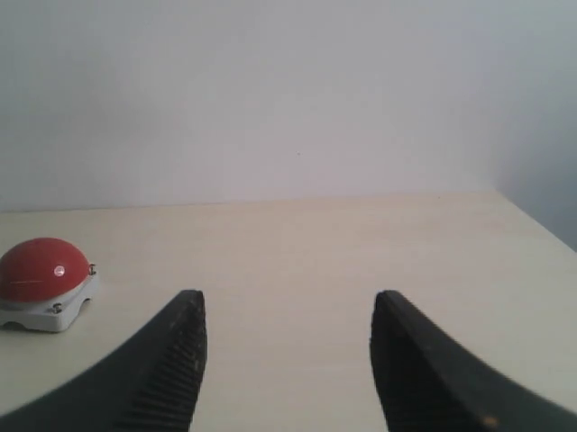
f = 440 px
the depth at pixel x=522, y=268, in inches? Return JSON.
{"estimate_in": 21.4}
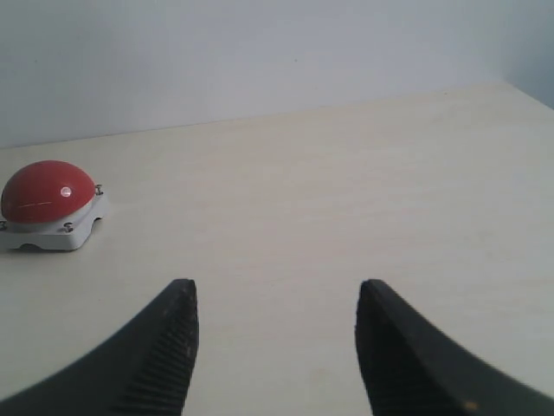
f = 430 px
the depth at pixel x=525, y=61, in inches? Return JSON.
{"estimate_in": 26.3}
